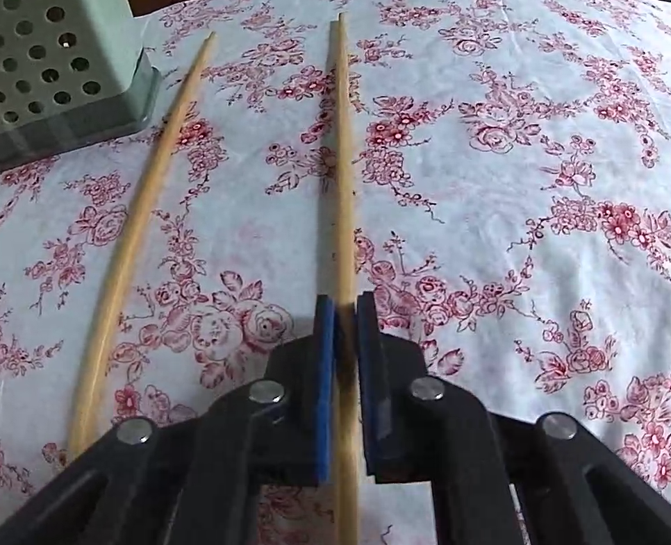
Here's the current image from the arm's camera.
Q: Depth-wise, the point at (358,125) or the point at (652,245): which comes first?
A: The point at (652,245)
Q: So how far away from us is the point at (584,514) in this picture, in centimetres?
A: 4.7 cm
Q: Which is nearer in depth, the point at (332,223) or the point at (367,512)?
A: The point at (367,512)
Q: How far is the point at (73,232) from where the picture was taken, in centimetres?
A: 15.6 cm
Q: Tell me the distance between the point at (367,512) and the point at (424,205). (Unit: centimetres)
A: 10.5 cm
